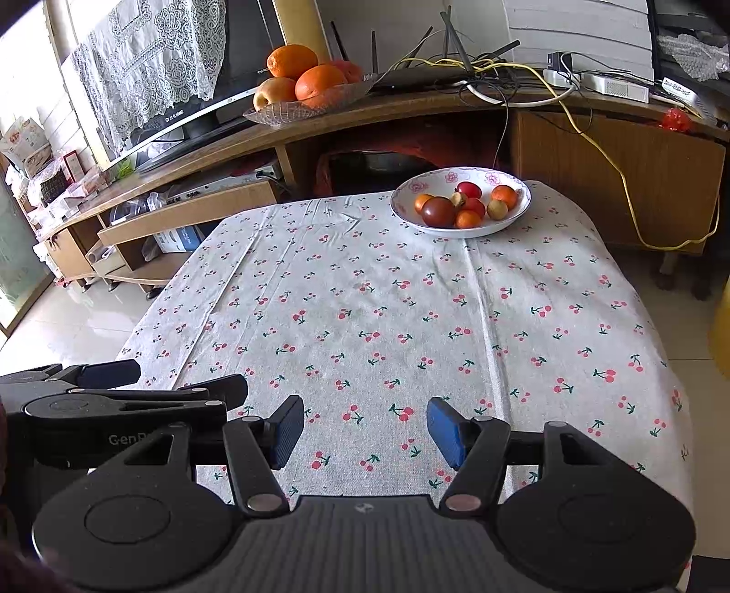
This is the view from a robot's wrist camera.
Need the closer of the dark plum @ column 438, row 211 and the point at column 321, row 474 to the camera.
the point at column 321, row 474
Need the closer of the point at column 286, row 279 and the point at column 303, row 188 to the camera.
the point at column 286, row 279
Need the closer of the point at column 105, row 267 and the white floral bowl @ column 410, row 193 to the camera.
the white floral bowl @ column 410, row 193
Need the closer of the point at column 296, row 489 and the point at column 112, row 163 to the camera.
the point at column 296, row 489
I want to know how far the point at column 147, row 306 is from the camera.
99.4 cm
